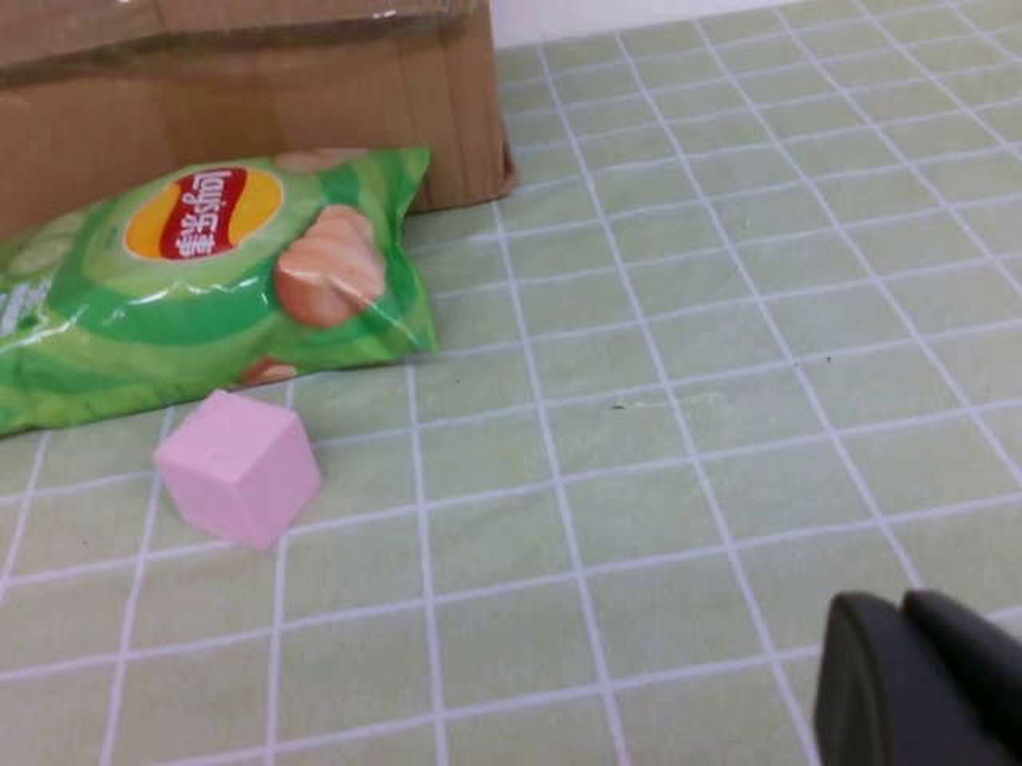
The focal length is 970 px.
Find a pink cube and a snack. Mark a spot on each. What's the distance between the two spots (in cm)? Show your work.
Pink cube: at (240, 471), depth ~ 31.4 cm
Snack: at (253, 272), depth ~ 36.3 cm
Difference in the image plane ~ 7.2 cm
Depth difference = 36.3 - 31.4 = 4.9 cm
Total distance = sqrt(difference in the image plane**2 + depth difference**2) = sqrt(7.2**2 + 4.9**2) = 8.7 cm
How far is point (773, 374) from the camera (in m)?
0.372
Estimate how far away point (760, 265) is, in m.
0.423
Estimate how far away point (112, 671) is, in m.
0.307
